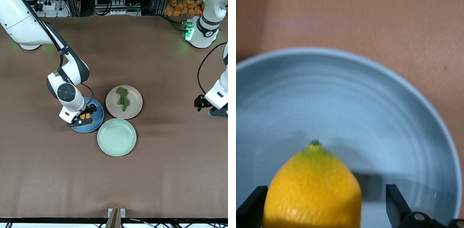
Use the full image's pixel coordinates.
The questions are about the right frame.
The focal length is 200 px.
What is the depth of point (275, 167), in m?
0.153
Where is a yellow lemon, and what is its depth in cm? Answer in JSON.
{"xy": [314, 197], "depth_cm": 10.5}
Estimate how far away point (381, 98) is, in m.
0.133
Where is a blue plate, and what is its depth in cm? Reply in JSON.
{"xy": [381, 109], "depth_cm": 13.5}
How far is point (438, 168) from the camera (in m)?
0.137
